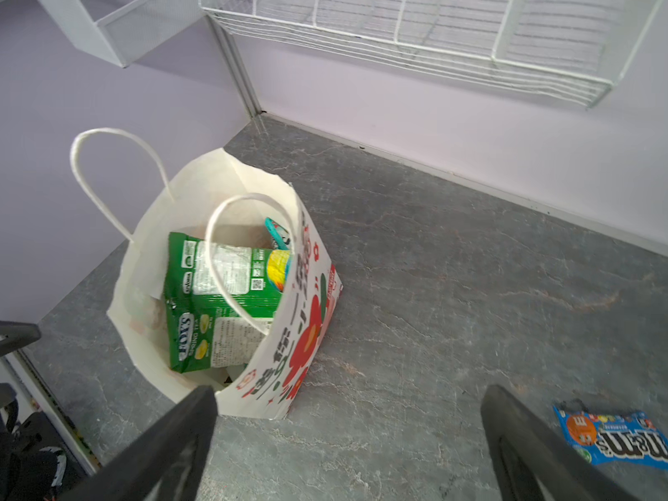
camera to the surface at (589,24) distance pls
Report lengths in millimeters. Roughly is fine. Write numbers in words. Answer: Three hundred twenty millimetres
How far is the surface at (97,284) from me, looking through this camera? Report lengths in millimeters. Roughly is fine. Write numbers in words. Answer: Six hundred thirteen millimetres
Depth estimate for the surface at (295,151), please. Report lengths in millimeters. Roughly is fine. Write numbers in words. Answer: Seven hundred thirteen millimetres
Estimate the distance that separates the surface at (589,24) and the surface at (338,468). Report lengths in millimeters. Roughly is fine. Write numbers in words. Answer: Six hundred nineteen millimetres
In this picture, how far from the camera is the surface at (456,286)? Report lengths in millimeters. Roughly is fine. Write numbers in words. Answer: Four hundred seventy-three millimetres
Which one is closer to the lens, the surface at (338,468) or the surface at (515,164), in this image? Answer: The surface at (338,468)
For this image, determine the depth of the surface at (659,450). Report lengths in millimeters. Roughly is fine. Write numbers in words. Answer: Three hundred twelve millimetres
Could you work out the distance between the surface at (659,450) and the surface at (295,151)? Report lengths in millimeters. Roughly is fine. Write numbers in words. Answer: Seven hundred sixty-nine millimetres
